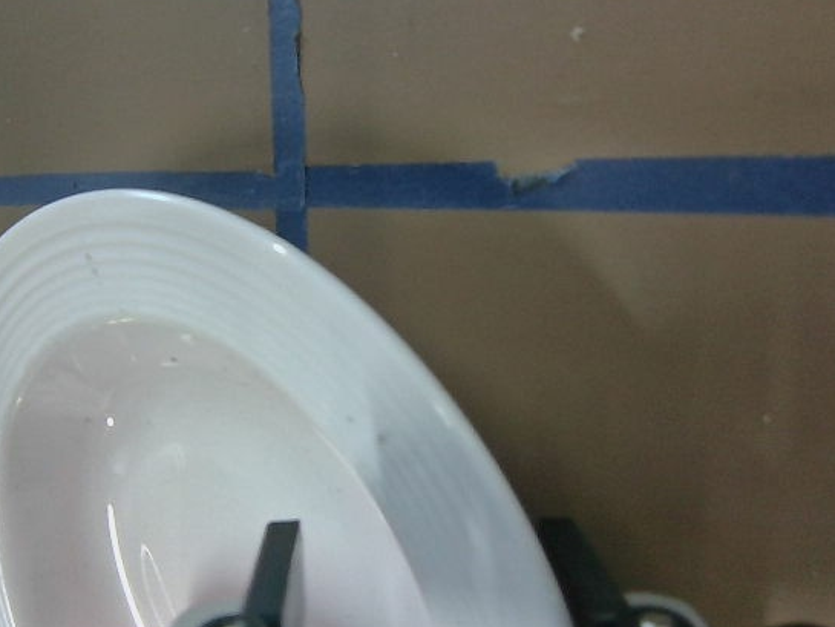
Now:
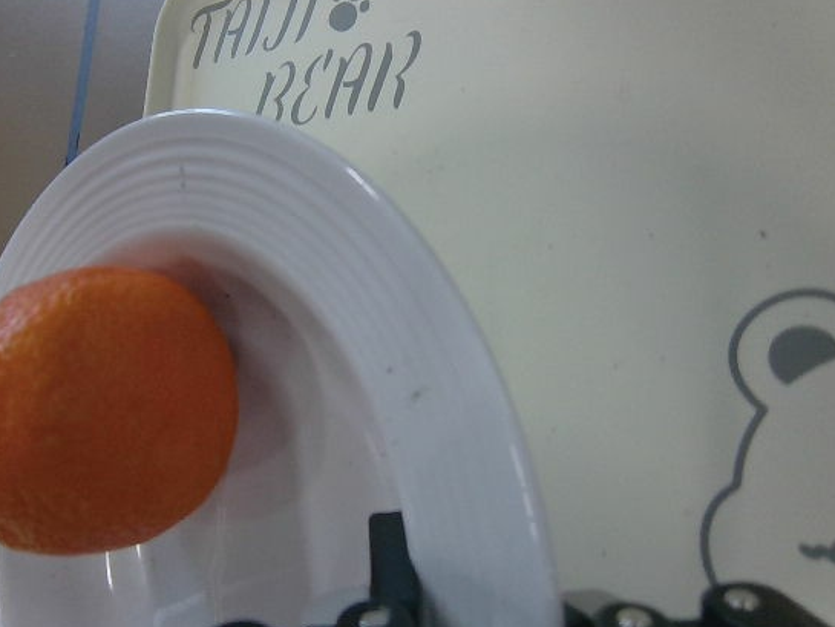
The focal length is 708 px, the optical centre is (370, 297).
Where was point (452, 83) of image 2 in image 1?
out of view
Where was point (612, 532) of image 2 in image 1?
out of view
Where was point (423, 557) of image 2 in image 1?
moved
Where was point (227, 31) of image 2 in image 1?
out of view
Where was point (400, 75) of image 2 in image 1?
out of view
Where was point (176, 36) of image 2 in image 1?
out of view
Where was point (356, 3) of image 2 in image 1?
out of view
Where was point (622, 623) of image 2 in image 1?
on the gripper
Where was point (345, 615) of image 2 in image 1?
on the gripper
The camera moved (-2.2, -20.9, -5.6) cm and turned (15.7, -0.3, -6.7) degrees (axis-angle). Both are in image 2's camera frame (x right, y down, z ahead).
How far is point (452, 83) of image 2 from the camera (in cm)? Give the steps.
In image 1: out of view, so can't triangulate
Estimated depth ~ 26.2 cm
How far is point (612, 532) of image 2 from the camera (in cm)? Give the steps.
In image 1: out of view, so can't triangulate
Estimated depth ~ 21.0 cm
